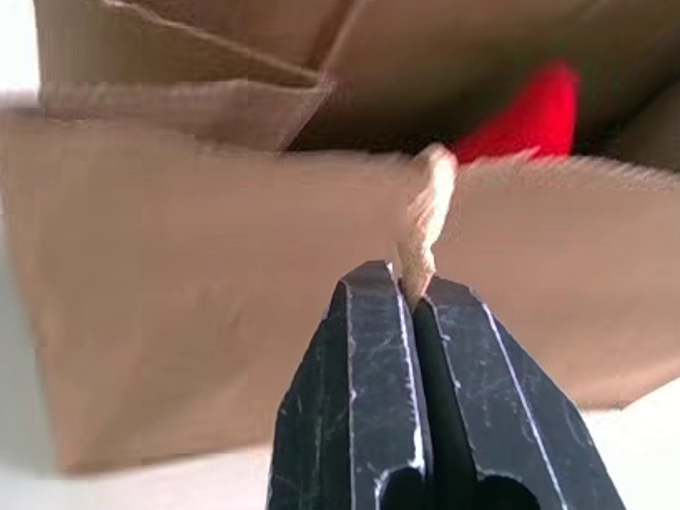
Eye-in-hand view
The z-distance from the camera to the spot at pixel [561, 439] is 2.5 inches.
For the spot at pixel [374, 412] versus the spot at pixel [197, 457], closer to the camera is the spot at pixel [374, 412].
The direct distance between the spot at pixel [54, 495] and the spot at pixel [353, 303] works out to 4.9 inches.
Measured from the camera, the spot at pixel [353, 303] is 3.0 inches away.
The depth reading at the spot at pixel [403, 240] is 3.5 inches.
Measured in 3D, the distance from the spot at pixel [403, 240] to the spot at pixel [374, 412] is 1.2 inches.
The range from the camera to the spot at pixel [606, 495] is 2.3 inches.
